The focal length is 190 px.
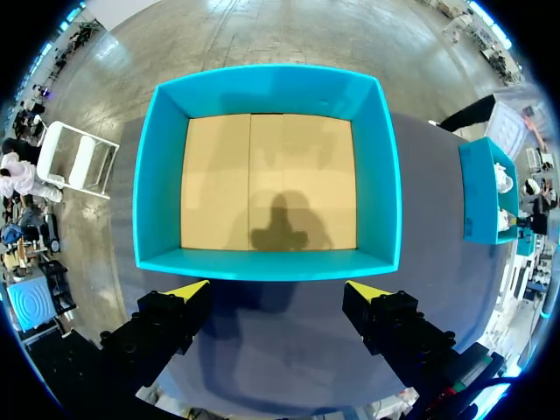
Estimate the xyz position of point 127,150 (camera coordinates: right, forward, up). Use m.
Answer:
(-0.399, 0.345, 0.170)

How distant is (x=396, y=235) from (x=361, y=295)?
0.550ft

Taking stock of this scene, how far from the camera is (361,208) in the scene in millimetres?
321

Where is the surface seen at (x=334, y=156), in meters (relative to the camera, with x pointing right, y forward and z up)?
(0.112, 0.344, 0.116)

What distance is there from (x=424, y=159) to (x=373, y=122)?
9.41 inches

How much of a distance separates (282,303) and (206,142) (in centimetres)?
36.5

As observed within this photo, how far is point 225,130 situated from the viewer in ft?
1.126

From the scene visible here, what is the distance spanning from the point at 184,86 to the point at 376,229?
0.401 m

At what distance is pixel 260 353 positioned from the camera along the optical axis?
0.346 m

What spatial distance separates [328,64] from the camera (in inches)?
13.91

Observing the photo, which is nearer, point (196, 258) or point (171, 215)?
point (196, 258)

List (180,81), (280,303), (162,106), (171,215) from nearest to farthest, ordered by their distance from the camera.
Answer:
(180,81), (162,106), (171,215), (280,303)

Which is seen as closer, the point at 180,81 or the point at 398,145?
the point at 180,81

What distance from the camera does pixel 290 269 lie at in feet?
0.757

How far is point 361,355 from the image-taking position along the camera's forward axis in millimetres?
346

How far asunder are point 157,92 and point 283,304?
46.4cm

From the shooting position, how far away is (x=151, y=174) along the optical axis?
0.799 feet

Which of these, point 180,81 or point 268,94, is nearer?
point 180,81

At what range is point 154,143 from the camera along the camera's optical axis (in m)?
0.239

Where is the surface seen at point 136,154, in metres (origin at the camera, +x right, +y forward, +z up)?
(-0.354, 0.345, 0.150)

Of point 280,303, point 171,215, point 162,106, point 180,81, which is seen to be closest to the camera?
point 180,81

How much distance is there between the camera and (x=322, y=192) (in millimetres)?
344

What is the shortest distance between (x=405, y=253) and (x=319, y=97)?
14.87 inches
